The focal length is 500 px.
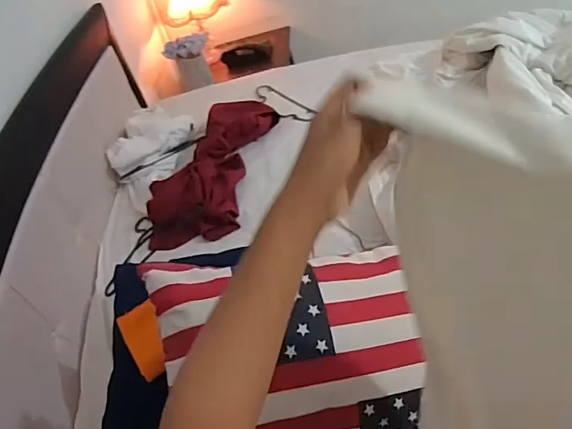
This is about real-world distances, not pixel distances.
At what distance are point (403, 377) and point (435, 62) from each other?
112.6 cm

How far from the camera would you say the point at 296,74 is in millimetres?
1793

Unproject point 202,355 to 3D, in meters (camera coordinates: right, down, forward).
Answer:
(-0.063, 0.098, 0.349)

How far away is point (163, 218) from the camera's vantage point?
1.358 metres

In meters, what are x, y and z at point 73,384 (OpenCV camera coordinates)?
(-0.552, 0.389, 1.127)

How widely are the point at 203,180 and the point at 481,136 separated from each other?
1.066m

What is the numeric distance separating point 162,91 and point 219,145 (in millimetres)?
896

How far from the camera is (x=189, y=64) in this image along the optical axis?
2.112 meters

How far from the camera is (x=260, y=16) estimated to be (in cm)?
237.6

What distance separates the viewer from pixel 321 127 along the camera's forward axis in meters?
0.422

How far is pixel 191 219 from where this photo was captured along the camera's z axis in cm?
131.7

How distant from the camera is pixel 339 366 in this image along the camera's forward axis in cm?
69.8

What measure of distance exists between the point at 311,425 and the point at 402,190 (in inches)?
15.46

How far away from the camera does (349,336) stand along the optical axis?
729mm

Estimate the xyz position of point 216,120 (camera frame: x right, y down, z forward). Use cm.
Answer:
(-21.7, -28.6, 151.0)

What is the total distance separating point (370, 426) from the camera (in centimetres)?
72.4
